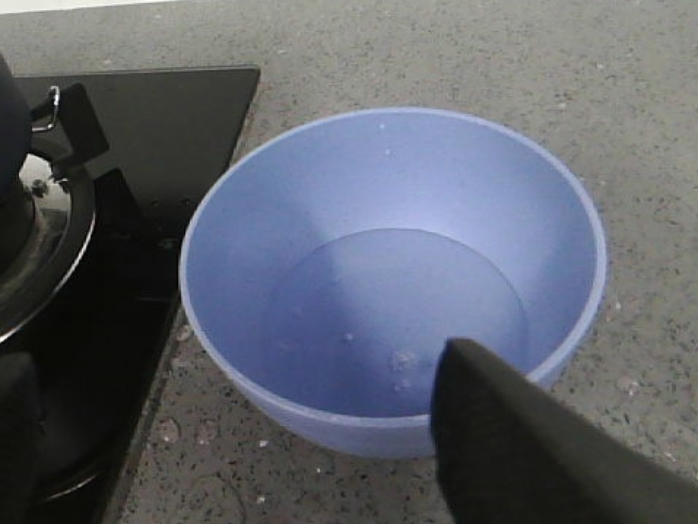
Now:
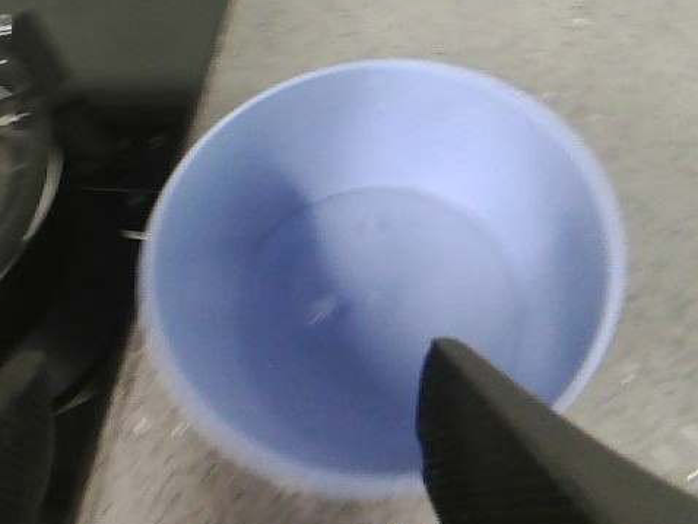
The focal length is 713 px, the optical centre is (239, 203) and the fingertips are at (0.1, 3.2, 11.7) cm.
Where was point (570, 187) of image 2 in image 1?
[563, 208]
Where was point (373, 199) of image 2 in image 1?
[385, 238]
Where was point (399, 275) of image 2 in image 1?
[412, 300]
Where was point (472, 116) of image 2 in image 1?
[473, 154]
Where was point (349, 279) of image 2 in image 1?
[366, 306]
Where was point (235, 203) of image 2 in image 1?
[258, 235]
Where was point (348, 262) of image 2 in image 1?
[364, 291]
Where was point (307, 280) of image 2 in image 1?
[326, 307]
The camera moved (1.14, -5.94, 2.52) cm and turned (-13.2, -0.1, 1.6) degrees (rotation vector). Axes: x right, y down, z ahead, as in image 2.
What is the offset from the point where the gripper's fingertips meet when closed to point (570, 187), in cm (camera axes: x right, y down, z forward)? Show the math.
Same point in image 1: (563, 208)
Lens distortion: small
With the camera's turn undone = (563, 208) rotated by (13.2, 0.1, -1.6) degrees = (571, 32)
Disparity in y = 32 - 187 = -155 px
Pixels from centre = 32 - 203 = -171 px
Depth = (focal length * move down - pixels from centre * move ahead) / disparity = (713 * (-5.94) - (-171) * 2.52) / (-155) = (-4235.22 - (-430.92)) / (-155) = -3804.3 / (-155) = 24.5 cm
Right of the camera = (x - centre x) * depth / focal length = (570 - 239) * 24.5 / 713 = 11.4 cm
Down from the camera = (y - centre y) * depth / focal length = (187 - 203) * 24.5 / 713 = -0.5 cm
From the fingertips = (right, down, depth) - fingertips = (11.4, -0.5, 24.5) - (0.1, 3.2, 11.7) = (11.3, -3.7, 12.8) cm
If I closed now, would that point be between the fingertips? no
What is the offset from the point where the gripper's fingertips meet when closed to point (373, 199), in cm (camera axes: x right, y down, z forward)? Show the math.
Same point in image 1: (385, 238)
Lens distortion: small
With the camera's turn undone = (385, 238) rotated by (13.2, 0.1, -1.6) degrees = (387, 68)
Disparity in y = 68 - 199 = -131 px
Pixels from centre = 68 - 203 = -135 px
Depth = (focal length * move down - pixels from centre * move ahead) / disparity = (713 * (-5.94) - (-135) * 2.52) / (-131) = (-4235.22 - (-340.2)) / (-131) = -3895.02 / (-131) = 29.7 cm
Right of the camera = (x - centre x) * depth / focal length = (373 - 239) * 29.7 / 713 = 5.6 cm
Down from the camera = (y - centre y) * depth / focal length = (199 - 203) * 29.7 / 713 = -0.2 cm
From the fingertips = (right, down, depth) - fingertips = (5.6, -0.2, 29.7) - (0.1, 3.2, 11.7) = (5.5, -3.4, 18.0) cm
If I closed now, would that point be between the fingertips? no
